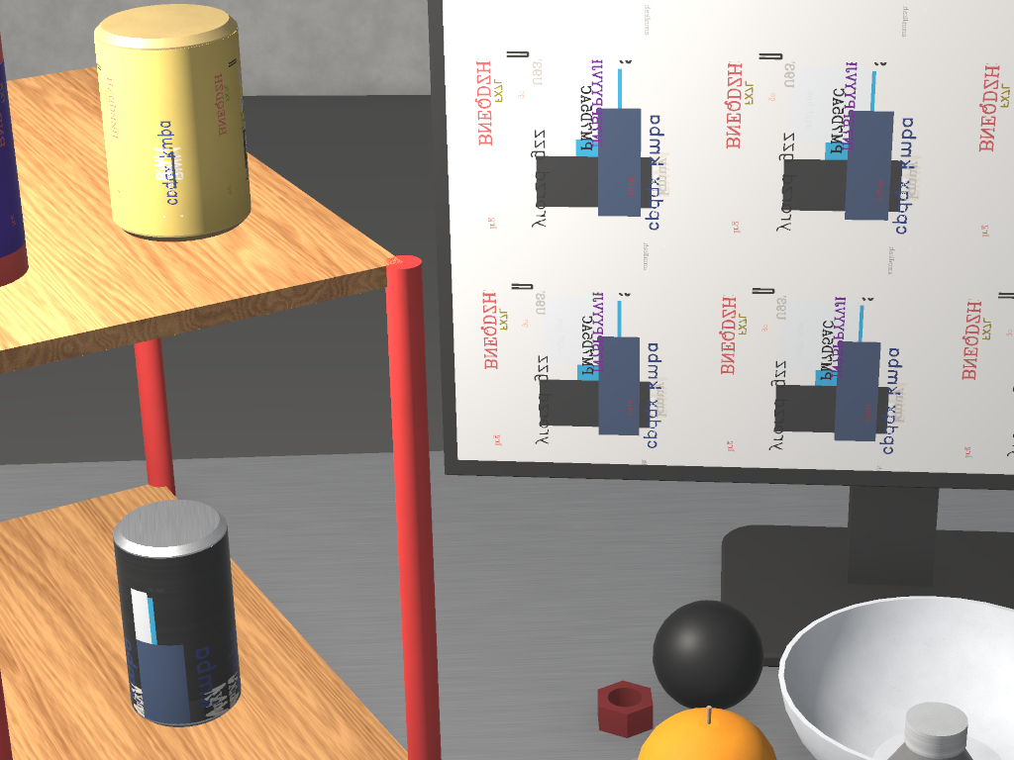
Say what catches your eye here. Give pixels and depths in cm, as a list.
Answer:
- can (177, 612): 125.5 cm

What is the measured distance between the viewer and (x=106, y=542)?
1.500m

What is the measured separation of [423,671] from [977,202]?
1.423 feet

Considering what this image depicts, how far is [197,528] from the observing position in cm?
126.1

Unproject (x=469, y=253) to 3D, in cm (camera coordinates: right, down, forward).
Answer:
(-2.3, -7.8, 134.9)

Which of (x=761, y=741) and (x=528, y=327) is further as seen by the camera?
(x=528, y=327)

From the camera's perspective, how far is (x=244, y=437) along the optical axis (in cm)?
309.1

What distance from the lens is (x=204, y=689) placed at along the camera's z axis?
1.282 m

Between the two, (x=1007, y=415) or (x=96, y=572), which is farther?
(x=96, y=572)

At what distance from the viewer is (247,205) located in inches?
45.88

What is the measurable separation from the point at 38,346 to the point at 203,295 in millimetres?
90

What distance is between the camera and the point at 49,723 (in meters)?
1.299

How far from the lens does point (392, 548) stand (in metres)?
1.508

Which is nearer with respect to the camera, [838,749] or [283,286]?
[283,286]

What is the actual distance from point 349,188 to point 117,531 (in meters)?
2.800

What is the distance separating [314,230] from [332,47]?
11.187ft

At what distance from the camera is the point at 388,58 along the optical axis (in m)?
4.509

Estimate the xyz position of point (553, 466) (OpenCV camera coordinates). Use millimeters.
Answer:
(30, 56, 1406)
